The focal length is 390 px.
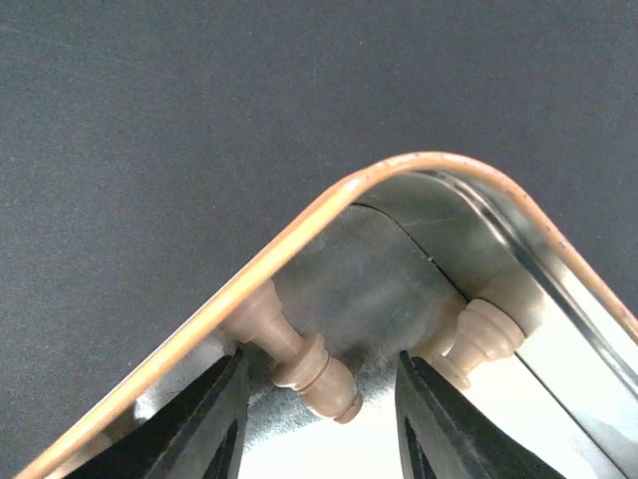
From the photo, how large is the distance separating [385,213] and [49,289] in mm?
89

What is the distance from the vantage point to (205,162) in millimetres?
107

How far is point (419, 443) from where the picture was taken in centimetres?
7.9

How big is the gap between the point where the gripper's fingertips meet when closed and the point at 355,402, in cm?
1.2

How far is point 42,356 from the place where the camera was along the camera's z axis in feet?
0.32

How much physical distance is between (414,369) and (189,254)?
2.51 inches

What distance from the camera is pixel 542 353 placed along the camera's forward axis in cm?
9.7

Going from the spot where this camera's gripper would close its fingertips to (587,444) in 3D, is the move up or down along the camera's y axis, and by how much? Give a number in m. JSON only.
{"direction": "down", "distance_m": 0.023}

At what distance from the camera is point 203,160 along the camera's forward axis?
0.351 ft

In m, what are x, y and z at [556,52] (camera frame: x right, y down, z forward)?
(0.078, -0.062, 0.127)

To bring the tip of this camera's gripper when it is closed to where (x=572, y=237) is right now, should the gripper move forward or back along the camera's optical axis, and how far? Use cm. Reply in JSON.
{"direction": "forward", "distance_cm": 2.8}

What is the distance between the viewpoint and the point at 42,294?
9.9cm

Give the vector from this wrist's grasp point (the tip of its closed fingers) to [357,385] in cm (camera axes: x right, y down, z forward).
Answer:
(0.9, 0.5, 0.8)

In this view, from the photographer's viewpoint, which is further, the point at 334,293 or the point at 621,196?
the point at 621,196

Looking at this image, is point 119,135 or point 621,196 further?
point 621,196

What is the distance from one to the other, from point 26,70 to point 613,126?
177 millimetres

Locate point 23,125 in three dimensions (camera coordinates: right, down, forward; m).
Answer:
(-0.077, -0.030, 0.100)

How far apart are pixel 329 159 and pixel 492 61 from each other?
0.206 ft

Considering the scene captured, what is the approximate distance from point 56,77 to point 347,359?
0.352ft

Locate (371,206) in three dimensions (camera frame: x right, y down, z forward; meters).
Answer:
(0.013, -0.009, 0.103)

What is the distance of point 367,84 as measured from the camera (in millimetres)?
116

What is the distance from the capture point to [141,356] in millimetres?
101

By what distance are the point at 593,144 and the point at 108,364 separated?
0.16 meters

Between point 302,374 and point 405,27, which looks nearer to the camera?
point 302,374

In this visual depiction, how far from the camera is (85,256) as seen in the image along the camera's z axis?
0.330ft
